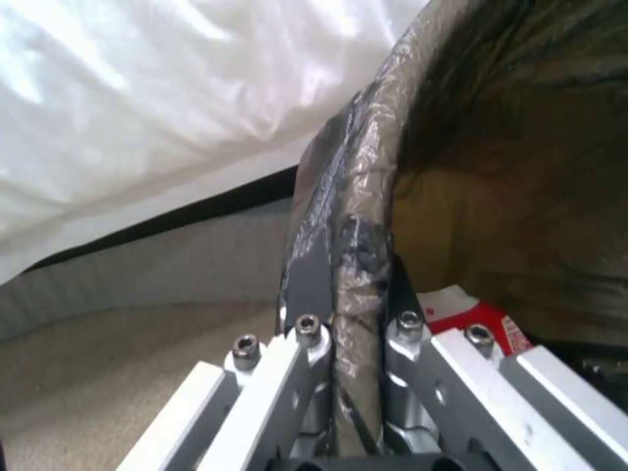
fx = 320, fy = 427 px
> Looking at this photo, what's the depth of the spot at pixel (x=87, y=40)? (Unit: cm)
32.1 cm
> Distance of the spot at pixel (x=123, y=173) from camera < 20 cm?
no
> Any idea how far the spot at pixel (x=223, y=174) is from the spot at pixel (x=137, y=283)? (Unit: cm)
28.8 cm
